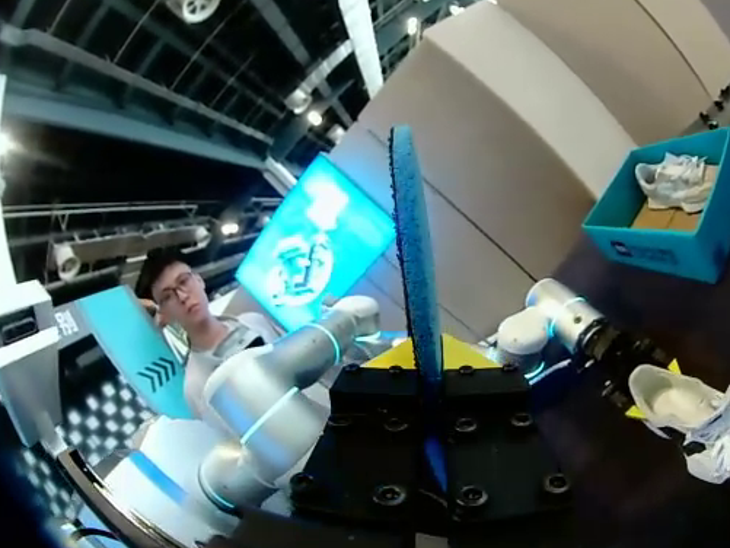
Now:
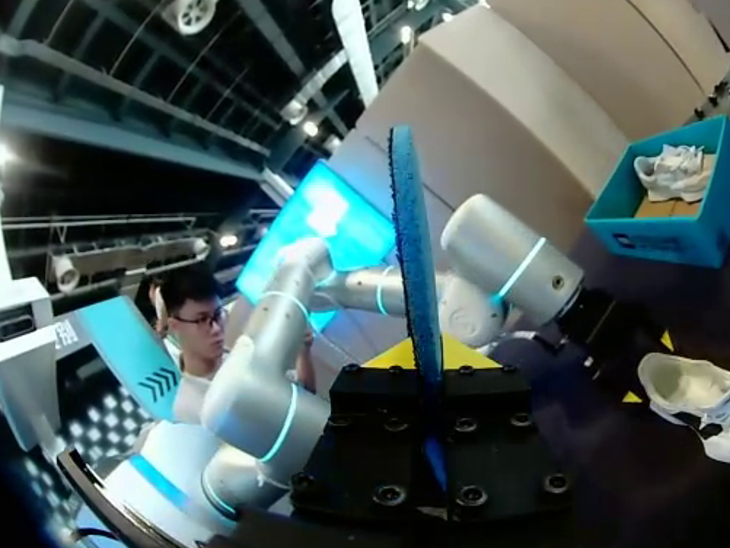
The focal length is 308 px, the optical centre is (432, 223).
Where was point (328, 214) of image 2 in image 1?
[328, 208]
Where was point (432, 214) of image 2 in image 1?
[433, 213]
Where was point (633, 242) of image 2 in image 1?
[630, 251]
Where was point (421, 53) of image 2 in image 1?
[426, 48]
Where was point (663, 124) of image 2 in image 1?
[668, 128]
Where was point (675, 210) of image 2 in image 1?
[673, 220]
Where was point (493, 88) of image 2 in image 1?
[497, 85]
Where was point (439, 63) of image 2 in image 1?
[443, 59]
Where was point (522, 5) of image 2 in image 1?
[529, 1]
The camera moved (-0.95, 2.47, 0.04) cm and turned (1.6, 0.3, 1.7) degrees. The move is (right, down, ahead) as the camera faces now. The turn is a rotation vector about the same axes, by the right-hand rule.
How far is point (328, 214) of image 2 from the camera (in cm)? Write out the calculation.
Match in image 1: (328, 208)
Lens distortion: small
With the camera's turn undone = (328, 208) rotated by (-1.6, -0.3, -1.7) degrees = (326, 220)
Shift in y = 220 - 214 = 6 px, too small to triangulate
Depth by eye ≈ 166.3 cm
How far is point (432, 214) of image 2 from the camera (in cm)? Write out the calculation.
Match in image 1: (433, 213)
Lens distortion: small
With the camera's turn undone = (433, 213) rotated by (-1.6, -0.3, -1.7) degrees = (431, 222)
Shift in y = 222 - 214 = 8 px, too small to triangulate
Depth by eye ≈ 199.7 cm
